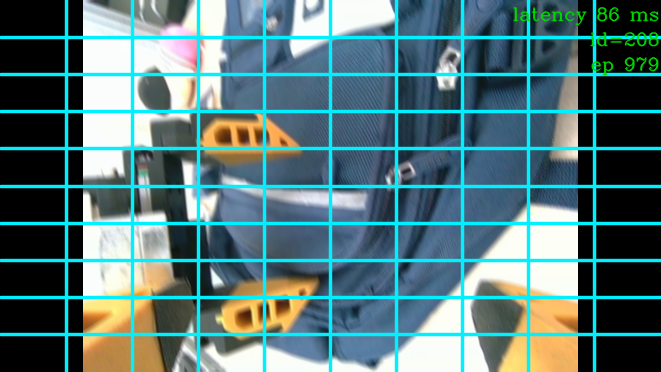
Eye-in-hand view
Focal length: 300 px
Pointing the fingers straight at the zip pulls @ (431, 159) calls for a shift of 47 mm to the right and 20 mm up.
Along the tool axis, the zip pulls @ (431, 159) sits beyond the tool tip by 69 mm.
